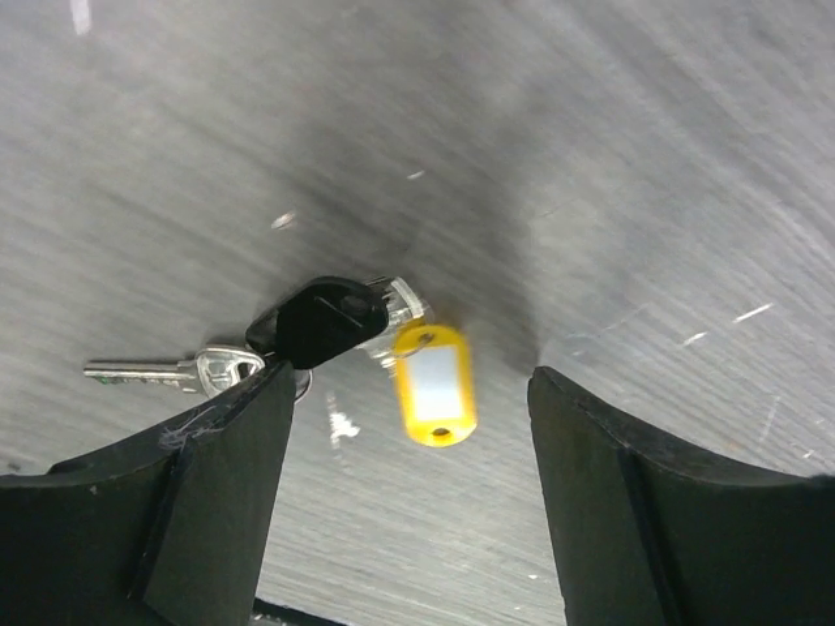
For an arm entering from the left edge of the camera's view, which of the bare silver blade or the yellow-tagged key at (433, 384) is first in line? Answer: the bare silver blade
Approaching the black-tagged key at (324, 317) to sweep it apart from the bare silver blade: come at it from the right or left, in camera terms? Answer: left
